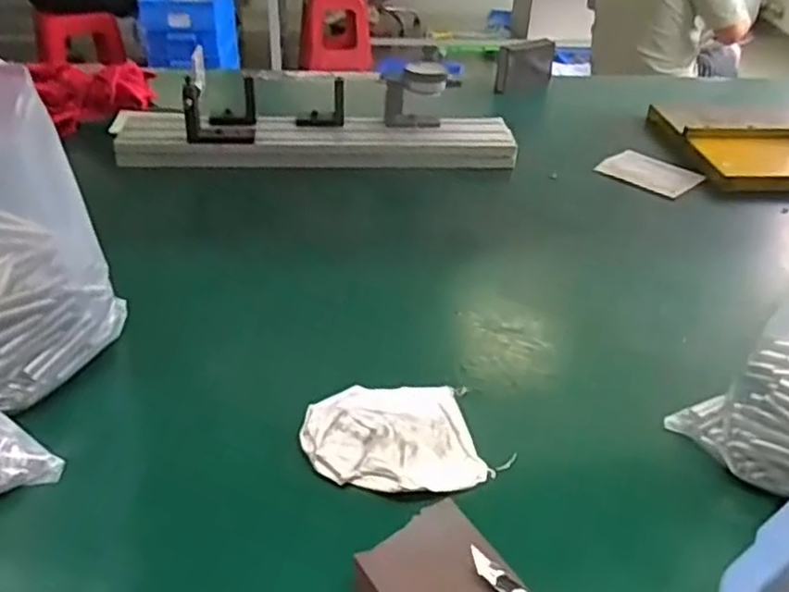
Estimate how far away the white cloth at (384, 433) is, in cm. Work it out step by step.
Edge pixels: (298, 438), (473, 440)
Real size ~ 11.7 cm
Size in the image = sqrt((473 - 298)**2 + (440 - 438)**2) = 175 px
Focal length ~ 710 px
Distance from the camera = focal length * real size / size in the image = 710 * 11.7 / 175 = 47.5 cm
